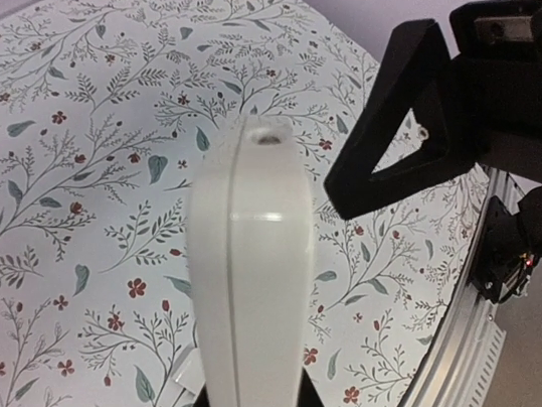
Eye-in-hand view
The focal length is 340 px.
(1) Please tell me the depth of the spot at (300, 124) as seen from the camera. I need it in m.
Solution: 0.422
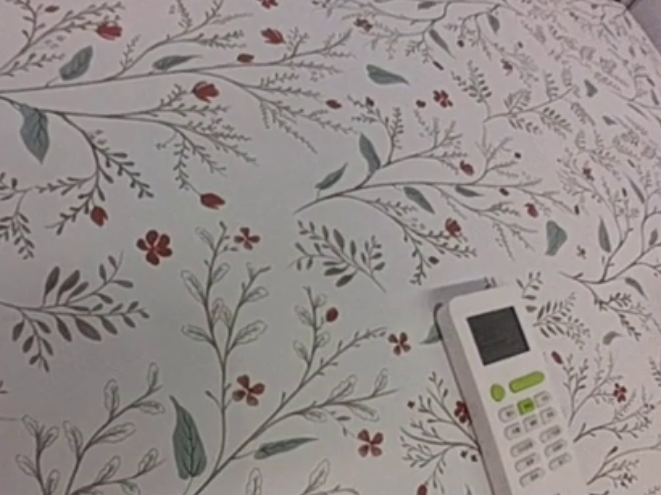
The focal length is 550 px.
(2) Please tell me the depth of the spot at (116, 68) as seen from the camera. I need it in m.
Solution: 0.287
